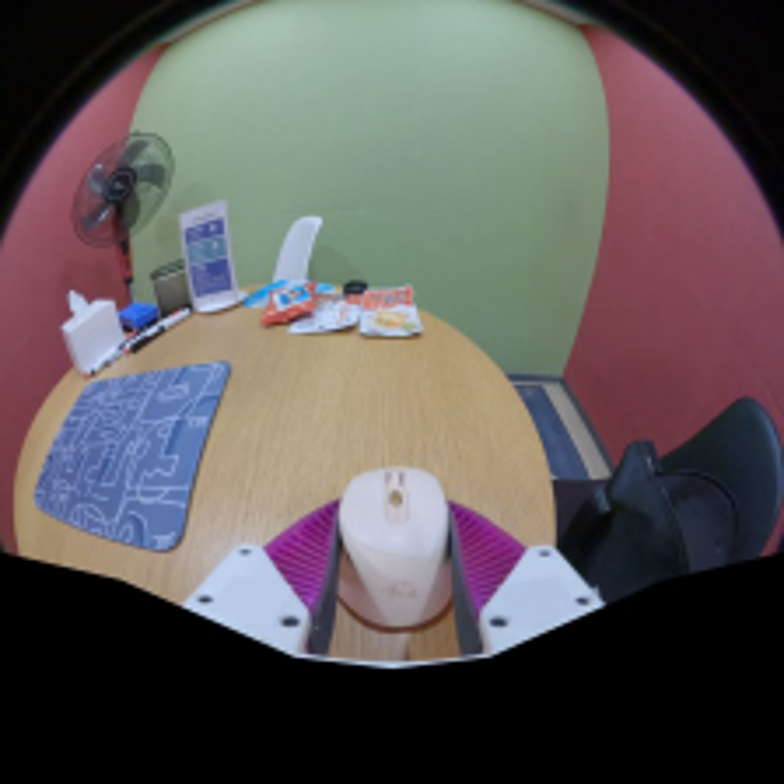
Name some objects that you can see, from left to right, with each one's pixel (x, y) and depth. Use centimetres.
white sign stand: [204, 229], 39.6 cm
orange snack packet: [292, 302], 43.2 cm
white curved plastic object: [292, 264], 87.7 cm

